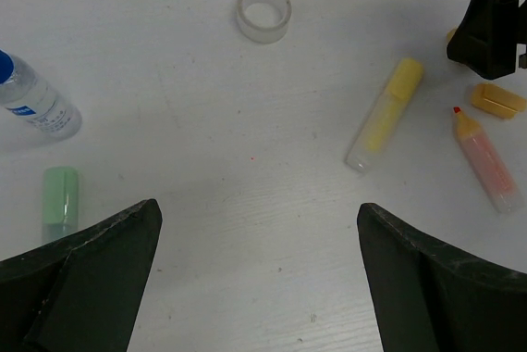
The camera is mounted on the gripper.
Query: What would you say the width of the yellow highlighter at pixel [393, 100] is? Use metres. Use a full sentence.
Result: A grasp on the yellow highlighter at pixel [393, 100] requires a jaw opening of about 0.024 metres.
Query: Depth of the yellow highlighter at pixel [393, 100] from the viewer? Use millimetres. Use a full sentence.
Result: The distance between the lens and the yellow highlighter at pixel [393, 100] is 321 millimetres.
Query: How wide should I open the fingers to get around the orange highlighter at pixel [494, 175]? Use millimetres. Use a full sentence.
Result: Edge to edge, the orange highlighter at pixel [494, 175] spans 24 millimetres.
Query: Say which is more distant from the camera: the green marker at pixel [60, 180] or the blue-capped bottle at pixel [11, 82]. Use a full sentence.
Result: In this photo, of the green marker at pixel [60, 180] and the blue-capped bottle at pixel [11, 82], the more distant one is the green marker.
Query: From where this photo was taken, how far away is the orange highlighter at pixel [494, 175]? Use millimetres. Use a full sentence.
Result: From where the picture was taken, the orange highlighter at pixel [494, 175] is about 317 millimetres away.
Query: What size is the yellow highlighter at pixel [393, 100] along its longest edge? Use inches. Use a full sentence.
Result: The true length of the yellow highlighter at pixel [393, 100], not its pixel size, is 4.6 inches.
